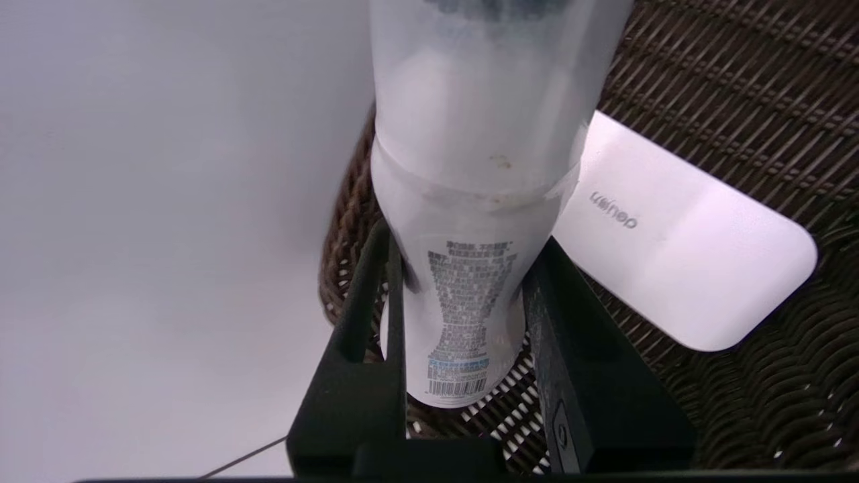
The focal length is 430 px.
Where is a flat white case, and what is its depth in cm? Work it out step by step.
Position in the image: (678, 261)
Edges: (636, 311), (712, 176)
Size in pixels = √((712 − 636)² + (311 − 176)²) = 155 px
Real size ≈ 6.2 cm
Depth = focal length × real size / size in pixels = 430 × 6.2 / 155 = 17.2 cm
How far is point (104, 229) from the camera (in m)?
0.184
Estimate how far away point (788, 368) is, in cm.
14.8
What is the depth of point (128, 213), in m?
0.184
